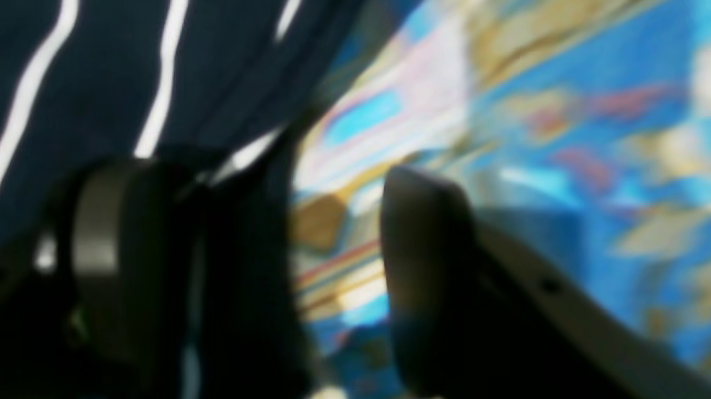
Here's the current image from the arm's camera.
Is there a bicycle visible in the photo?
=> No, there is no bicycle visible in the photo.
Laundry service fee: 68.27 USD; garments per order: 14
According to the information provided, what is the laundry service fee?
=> The laundry service fee is 68.27 USD.
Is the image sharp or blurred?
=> The image is blurred.
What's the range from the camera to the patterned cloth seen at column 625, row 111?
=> It's about 12.5 centimeters away.
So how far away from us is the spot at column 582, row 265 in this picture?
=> Looks like 13.0 centimeters.
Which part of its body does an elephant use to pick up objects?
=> An elephant uses its trunk to pick up objects.
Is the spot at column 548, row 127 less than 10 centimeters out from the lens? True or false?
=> False.
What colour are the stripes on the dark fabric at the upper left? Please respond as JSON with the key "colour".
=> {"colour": "white"}
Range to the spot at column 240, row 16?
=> It's about 10.5 centimeters away.
